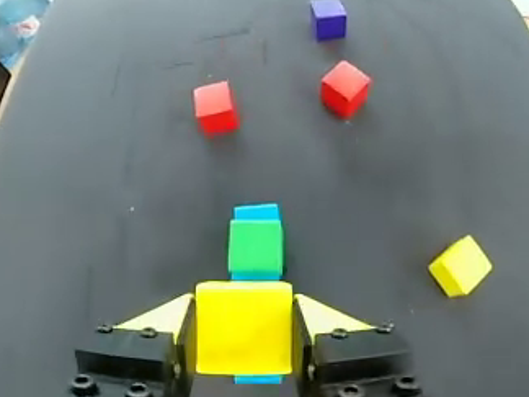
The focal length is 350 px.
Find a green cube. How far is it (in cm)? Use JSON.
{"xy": [257, 242], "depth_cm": 19.6}
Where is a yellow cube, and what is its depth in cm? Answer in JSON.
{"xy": [461, 268], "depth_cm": 19.1}
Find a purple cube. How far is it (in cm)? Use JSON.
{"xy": [327, 10], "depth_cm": 30.0}
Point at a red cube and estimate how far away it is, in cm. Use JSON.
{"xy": [345, 87], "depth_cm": 26.3}
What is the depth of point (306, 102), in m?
0.298
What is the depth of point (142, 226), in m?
0.276
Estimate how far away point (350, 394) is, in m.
0.056
